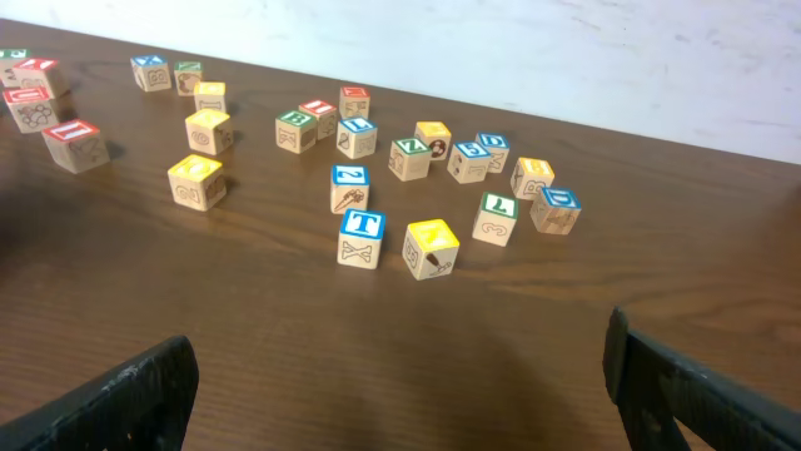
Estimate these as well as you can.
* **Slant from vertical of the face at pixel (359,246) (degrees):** 1°
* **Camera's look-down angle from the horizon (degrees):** 39°
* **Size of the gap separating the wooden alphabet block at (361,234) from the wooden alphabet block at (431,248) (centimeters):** 1.6 centimeters
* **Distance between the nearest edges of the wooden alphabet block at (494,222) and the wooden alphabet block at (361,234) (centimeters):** 8.3 centimeters
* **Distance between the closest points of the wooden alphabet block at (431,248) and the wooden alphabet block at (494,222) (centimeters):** 4.3 centimeters
